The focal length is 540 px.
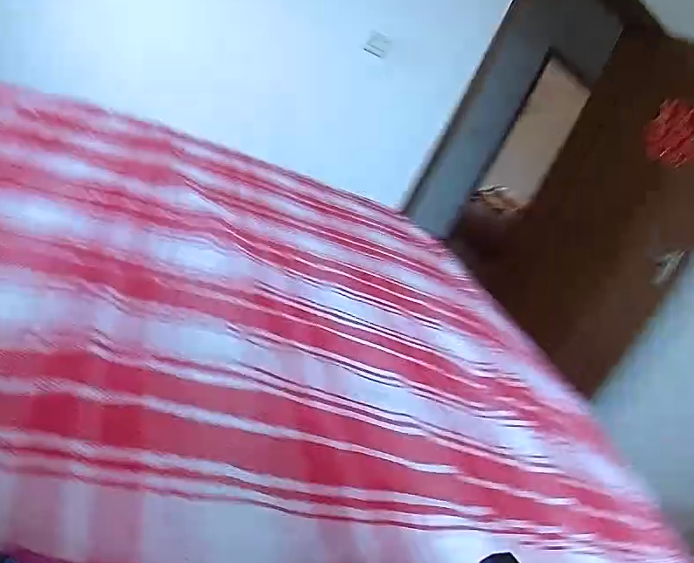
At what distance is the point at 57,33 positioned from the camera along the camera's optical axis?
1537 millimetres

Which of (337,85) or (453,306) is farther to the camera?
(337,85)

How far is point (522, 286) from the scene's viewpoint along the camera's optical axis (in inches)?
104.51

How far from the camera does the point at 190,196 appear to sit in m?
0.661

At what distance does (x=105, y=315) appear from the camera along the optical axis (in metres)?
0.342

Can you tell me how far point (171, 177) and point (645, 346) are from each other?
80.81 inches

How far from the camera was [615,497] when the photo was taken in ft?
1.747

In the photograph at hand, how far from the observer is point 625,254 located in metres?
2.166

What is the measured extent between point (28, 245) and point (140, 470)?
24.1 centimetres

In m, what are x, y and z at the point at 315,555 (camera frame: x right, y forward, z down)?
(-0.013, 0.251, 0.140)

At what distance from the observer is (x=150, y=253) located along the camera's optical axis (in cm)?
46.5

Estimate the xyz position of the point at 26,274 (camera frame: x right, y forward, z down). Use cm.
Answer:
(-22.9, 34.3, -1.4)

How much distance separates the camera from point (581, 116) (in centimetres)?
257.9

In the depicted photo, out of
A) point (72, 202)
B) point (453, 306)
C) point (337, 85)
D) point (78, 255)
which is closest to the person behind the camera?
point (78, 255)

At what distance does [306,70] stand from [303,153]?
0.338m

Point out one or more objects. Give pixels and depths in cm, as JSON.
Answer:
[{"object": "brown door", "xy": [669, 220], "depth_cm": 200.2}]

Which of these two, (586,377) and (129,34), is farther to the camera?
(586,377)

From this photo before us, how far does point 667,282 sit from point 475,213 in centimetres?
264.6
